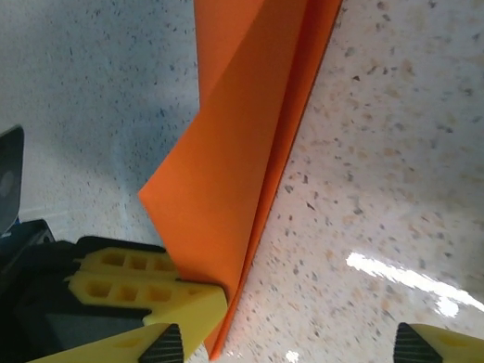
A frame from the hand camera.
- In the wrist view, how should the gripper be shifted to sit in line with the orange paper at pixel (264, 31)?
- Left by 0.007 m / up by 0.072 m
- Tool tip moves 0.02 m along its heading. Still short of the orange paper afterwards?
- Yes
